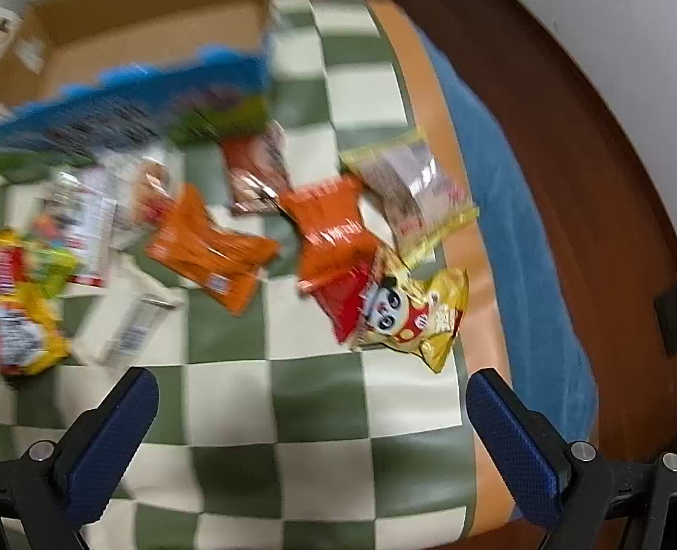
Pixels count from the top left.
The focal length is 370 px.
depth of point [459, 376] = 28.0 centimetres
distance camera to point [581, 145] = 120.4 centimetres
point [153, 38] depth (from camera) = 37.2 centimetres
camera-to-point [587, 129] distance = 122.8 centimetres
